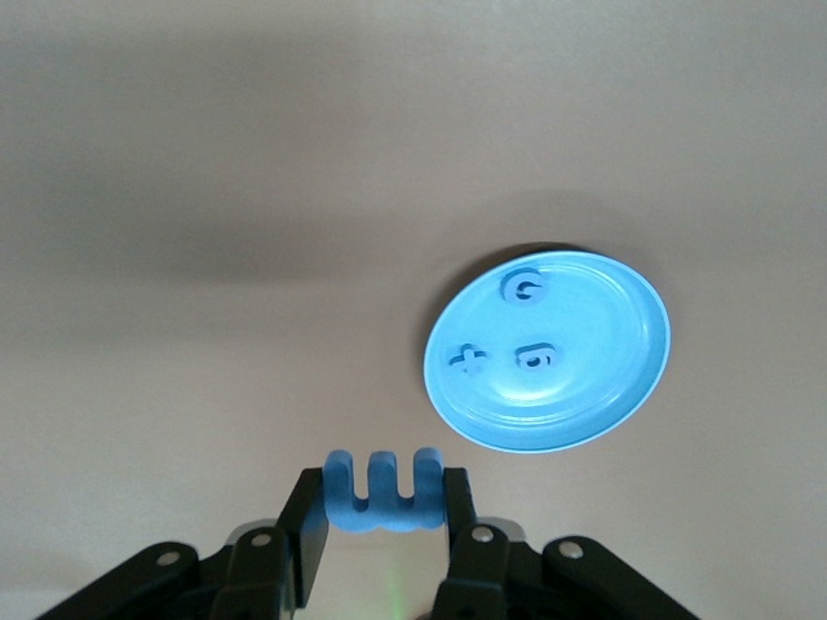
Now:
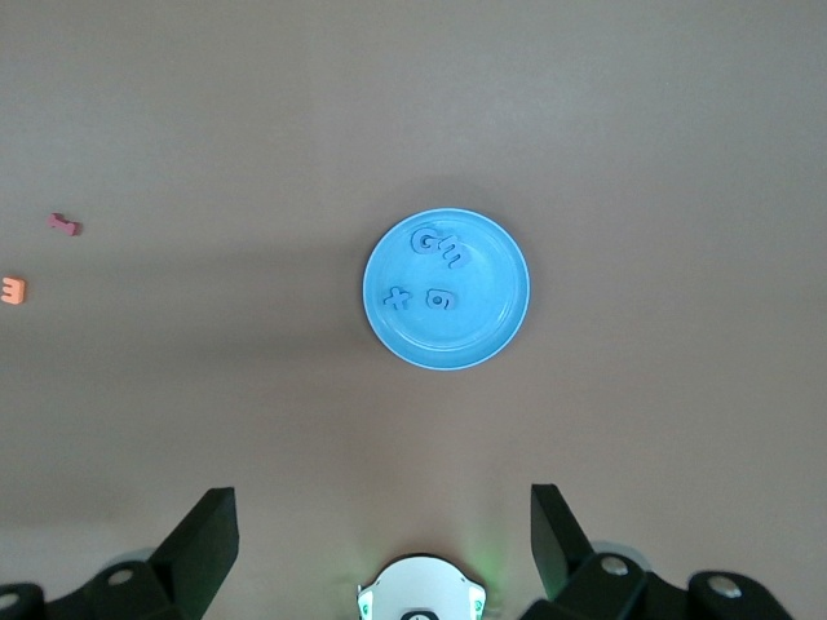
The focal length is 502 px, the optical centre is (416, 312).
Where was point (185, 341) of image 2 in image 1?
[157, 401]
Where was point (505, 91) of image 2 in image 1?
[701, 52]
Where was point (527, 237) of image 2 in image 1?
[676, 284]
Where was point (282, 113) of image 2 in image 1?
[303, 68]
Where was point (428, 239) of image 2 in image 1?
[528, 287]
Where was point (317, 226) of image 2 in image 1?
[356, 257]
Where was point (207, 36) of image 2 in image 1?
out of view
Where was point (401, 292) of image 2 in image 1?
[477, 354]
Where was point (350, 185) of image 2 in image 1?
[415, 197]
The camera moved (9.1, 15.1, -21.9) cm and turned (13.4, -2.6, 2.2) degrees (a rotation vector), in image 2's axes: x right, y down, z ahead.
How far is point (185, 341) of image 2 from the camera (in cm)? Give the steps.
In image 1: (157, 401)
Lens distortion: small
With the camera's turn undone = (157, 401) rotated by (-13.4, 2.6, -2.2) degrees = (173, 536)
Shift in y = 536 - 341 = 195 px
Pixels from centre = 536 - 312 = 224 px
Depth = (focal length × move down - pixels from centre × move ahead) / shift = (502 × 15.1 - 224 × (-21.9)) / 195 = (7580.2 - (-4905.6)) / 195 = 12485.8 / 195 = 64.0 cm
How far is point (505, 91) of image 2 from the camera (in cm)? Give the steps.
In image 1: (701, 52)
Lens distortion: small
With the camera's turn undone = (701, 52) rotated by (-13.4, 2.6, -2.2) degrees = (697, 172)
Shift in x = 697 - 505 = 192 px
Pixels from centre = 697 - 416 = 281 px
Depth = (focal length × move right - pixels from centre × move ahead) / shift = (502 × 9.1 - 281 × (-21.9)) / 192 = (4568.2 - (-6153.9)) / 192 = 10722.1 / 192 = 55.8 cm
